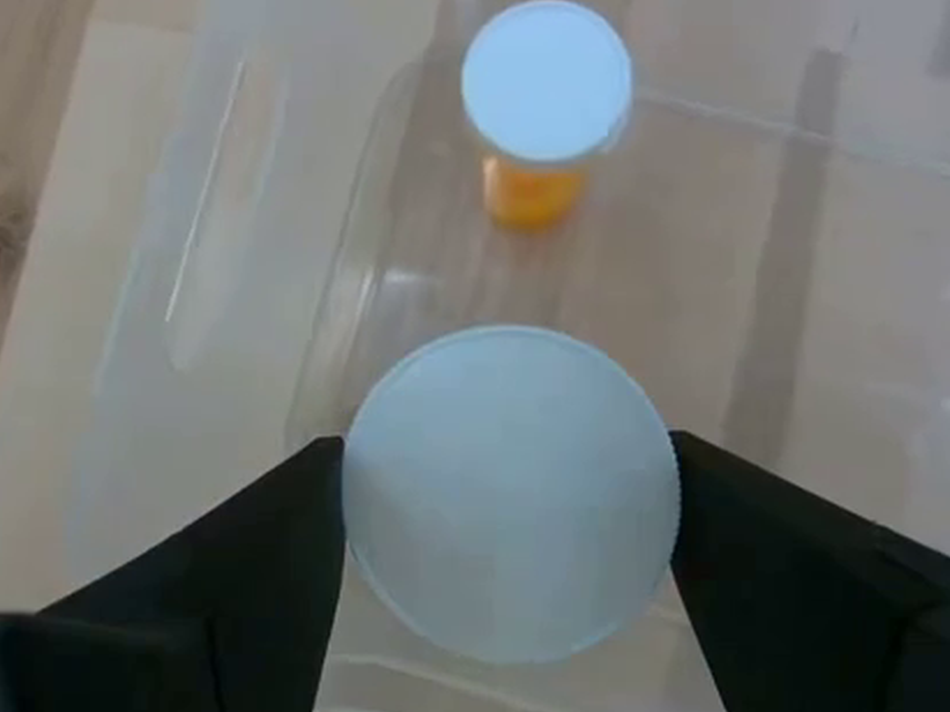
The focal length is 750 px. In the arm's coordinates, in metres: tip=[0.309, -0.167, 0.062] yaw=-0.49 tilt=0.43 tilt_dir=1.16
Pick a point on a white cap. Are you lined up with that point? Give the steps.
White cap: at (509, 491)
Spot straight below the gripper: (498, 469)
Offset right in the picture ≈ 0.000 m
Offset up in the picture ≈ -0.002 m
Picture right, in the arm's axes = (cos(yaw), sin(yaw)) = (cos(-0.49), sin(-0.49)) = (0.882, -0.471)
Picture up, in the arm's axes = (-sin(yaw), cos(yaw)) = (0.471, 0.882)
Move = offset right · picture right + offset up · picture up = 0.000 · (0.882, -0.471) + (-0.002) · (0.471, 0.882) = (-0.001, -0.002) m
Target = tip + move = (0.309, -0.167) + (-0.001, -0.002) = (0.308, -0.169) m
Length of the move = √((-0.001)² + (-0.002)²) = 0.002 m
Lined up (within 0.02 m)? 0.002 < 0.02, so yes
